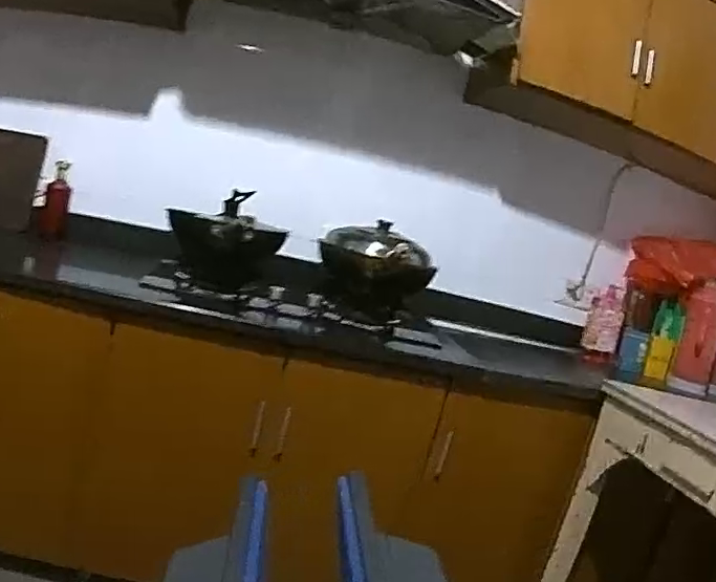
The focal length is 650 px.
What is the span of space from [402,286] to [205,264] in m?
0.507

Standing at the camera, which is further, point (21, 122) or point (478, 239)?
point (478, 239)

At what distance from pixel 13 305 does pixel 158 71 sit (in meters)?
0.905

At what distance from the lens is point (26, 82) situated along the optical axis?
1.743m

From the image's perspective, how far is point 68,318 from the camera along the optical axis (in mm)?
1302

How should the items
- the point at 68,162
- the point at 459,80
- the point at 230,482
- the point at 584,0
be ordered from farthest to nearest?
the point at 459,80, the point at 68,162, the point at 584,0, the point at 230,482

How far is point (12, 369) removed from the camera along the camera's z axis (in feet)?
4.231

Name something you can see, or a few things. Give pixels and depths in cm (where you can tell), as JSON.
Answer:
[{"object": "red bottle", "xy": [52, 207], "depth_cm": 174.3}, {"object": "dark countertop", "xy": [92, 265]}]

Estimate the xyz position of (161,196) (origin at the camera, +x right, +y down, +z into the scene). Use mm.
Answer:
(-585, -290, 1865)

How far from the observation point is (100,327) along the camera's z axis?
4.326 ft

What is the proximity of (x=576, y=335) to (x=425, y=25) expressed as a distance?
1147 mm

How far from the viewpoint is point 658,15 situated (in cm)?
169.3

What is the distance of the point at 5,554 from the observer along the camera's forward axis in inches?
54.23

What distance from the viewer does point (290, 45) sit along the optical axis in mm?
1888

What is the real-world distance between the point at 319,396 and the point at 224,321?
0.891ft

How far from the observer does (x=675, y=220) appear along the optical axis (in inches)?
86.92

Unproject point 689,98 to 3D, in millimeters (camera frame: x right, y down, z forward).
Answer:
(1030, -606, 1746)

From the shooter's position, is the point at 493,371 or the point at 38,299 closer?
the point at 38,299
